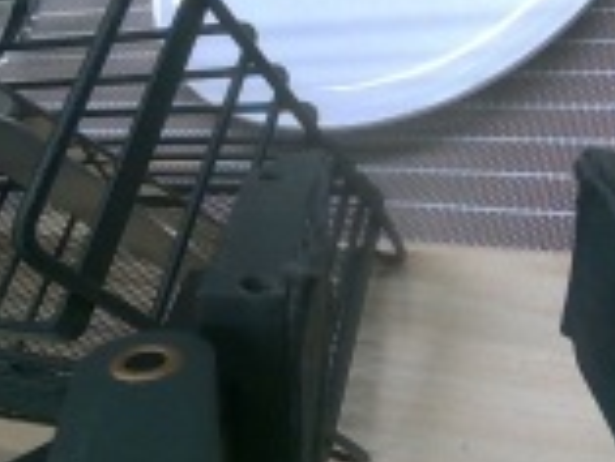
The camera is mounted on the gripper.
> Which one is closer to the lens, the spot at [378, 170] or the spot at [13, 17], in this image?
The spot at [378, 170]
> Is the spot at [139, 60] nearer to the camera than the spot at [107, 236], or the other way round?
The spot at [107, 236]
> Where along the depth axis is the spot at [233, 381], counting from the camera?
Approx. 8.2 centimeters
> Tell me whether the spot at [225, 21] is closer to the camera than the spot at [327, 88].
Yes
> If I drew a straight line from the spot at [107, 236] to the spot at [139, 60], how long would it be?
Approx. 23.1 centimeters
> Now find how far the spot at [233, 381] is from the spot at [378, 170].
Approx. 21.2 centimeters
